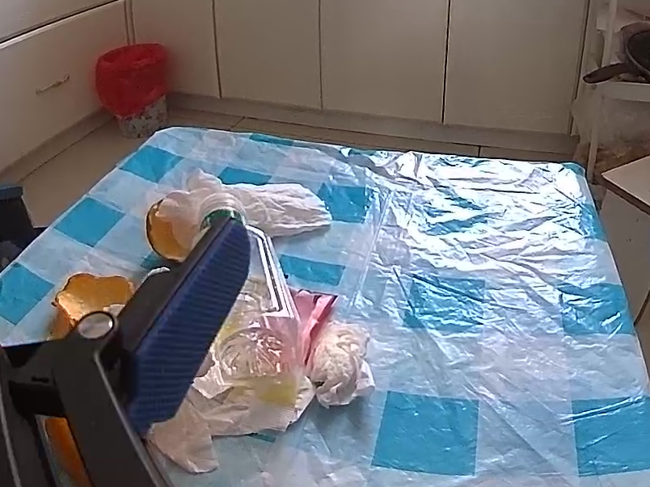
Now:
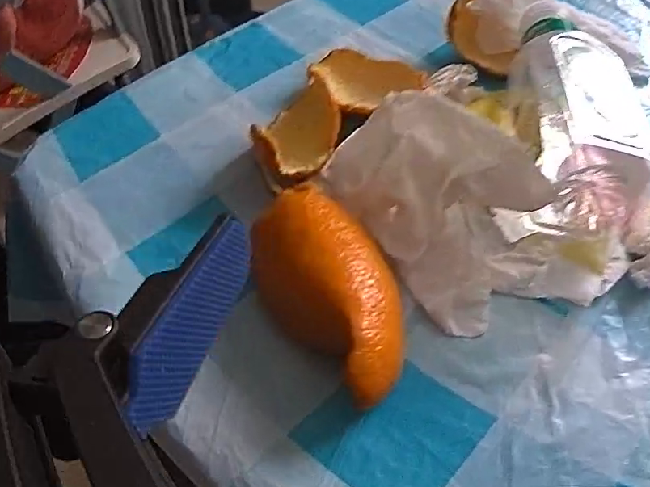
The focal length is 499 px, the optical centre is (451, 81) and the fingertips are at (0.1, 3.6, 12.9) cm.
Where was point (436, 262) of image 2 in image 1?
[168, 426]
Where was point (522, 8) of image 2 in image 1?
[198, 205]
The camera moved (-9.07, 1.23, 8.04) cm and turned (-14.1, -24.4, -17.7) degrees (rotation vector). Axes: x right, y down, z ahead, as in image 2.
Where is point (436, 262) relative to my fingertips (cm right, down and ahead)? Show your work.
In image 1: (168, 426)
Lens distortion: too large to triangulate
Estimated depth ≈ 20.8 cm
Right of the camera ≈ -0.6 cm
Down from the camera ≈ 7.9 cm
From the fingertips = (right, down, depth) − fingertips = (-0.6, 7.9, 20.8) − (0.1, 3.6, 12.9) = (-0.7, 4.3, 7.9) cm
Would closing now pinch that exact spot? no
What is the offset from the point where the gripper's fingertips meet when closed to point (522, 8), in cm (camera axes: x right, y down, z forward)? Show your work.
In image 1: (198, 205)
Lens distortion: too large to triangulate
Estimated depth ≈ 33.5 cm
Right of the camera = (x − centre x) × depth ÷ focal length = (522 − 451) × 33.5 ÷ 499 = 4.8 cm
Down from the camera = (y − centre y) × depth ÷ focal length = (8 − 81) × 33.5 ÷ 499 = -4.9 cm
From the fingertips = (right, down, depth) − fingertips = (4.8, -4.9, 33.5) − (0.1, 3.6, 12.9) = (4.7, -8.5, 20.6) cm
Would closing now pinch that exact spot? no
